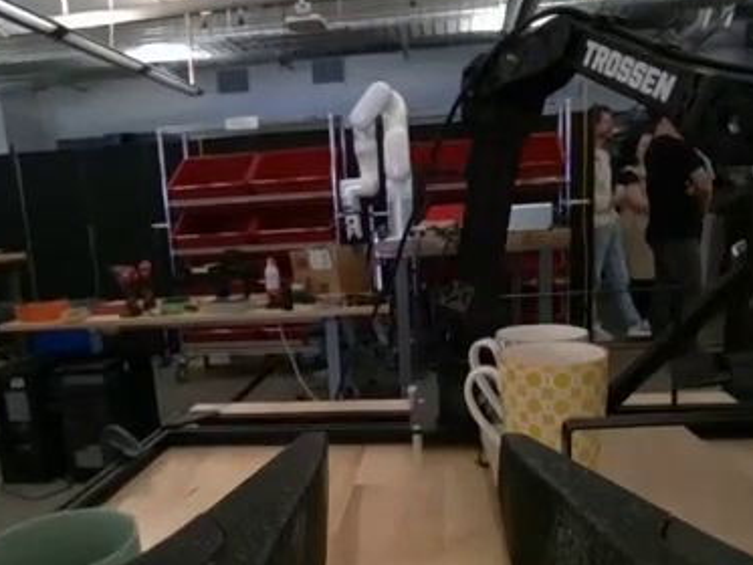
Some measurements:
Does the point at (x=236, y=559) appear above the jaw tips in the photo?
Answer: no
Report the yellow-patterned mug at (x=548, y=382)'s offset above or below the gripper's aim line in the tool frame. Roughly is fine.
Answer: down 13 centimeters
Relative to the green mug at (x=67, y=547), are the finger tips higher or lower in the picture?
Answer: higher
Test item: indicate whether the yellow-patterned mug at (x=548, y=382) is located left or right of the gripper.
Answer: right
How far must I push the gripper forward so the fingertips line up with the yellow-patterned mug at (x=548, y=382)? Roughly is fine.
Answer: 37 centimeters
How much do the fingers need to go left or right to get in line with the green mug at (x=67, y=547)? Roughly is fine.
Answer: left 19 centimeters
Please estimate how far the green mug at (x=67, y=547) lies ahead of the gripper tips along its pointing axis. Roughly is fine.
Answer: 23 centimeters
